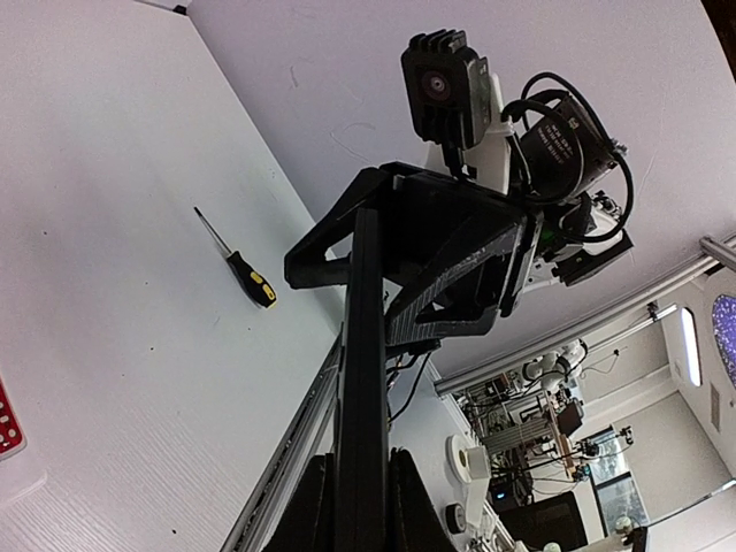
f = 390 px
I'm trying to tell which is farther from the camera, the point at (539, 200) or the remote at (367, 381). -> the point at (539, 200)
